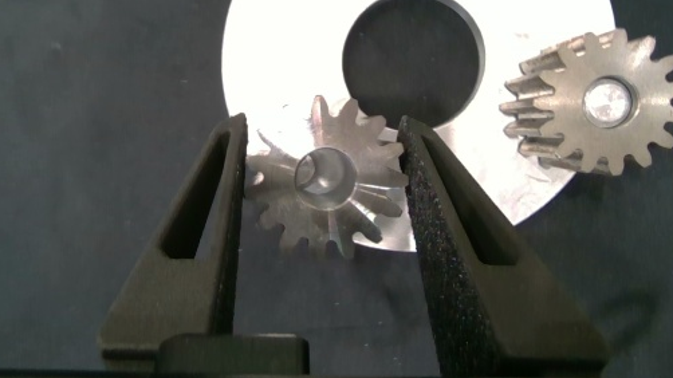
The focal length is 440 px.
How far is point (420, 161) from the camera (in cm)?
10.1
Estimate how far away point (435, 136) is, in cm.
11.0
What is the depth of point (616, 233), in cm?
16.0
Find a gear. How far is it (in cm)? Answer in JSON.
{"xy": [594, 91], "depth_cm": 12.8}
